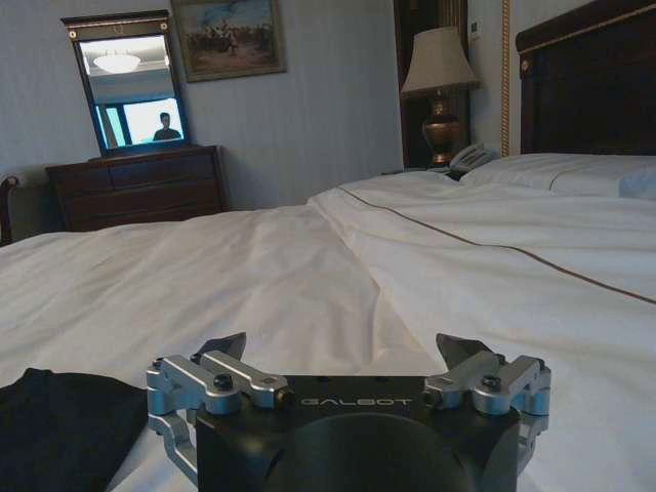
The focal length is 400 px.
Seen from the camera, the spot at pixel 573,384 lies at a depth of 0.290 metres.
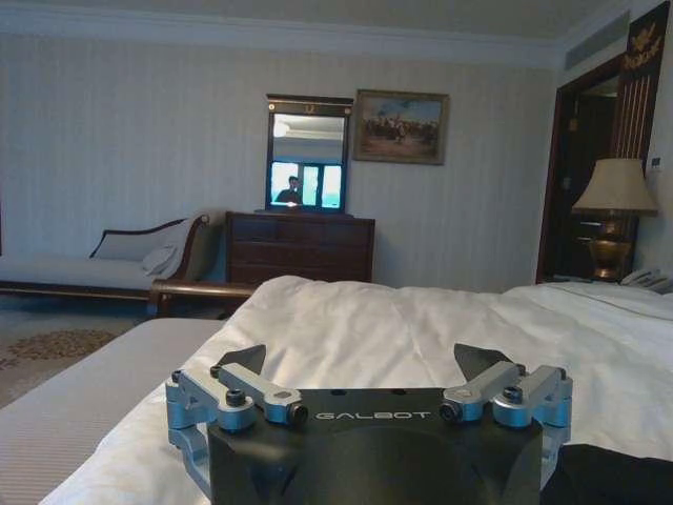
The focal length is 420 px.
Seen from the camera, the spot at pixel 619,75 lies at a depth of 2.873 metres.
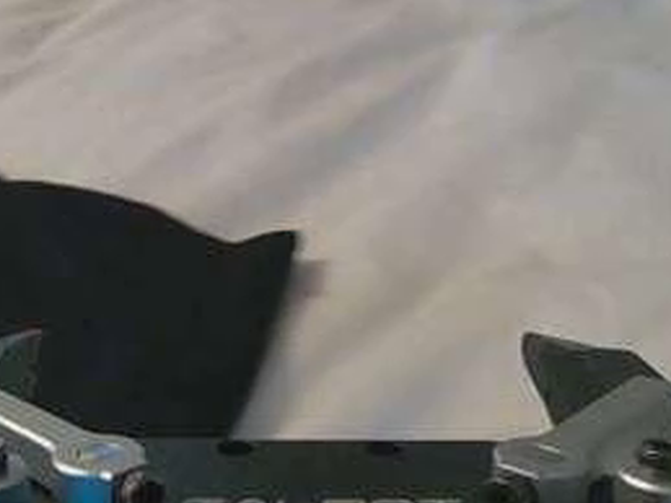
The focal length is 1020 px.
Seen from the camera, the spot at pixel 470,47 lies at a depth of 0.628 metres.
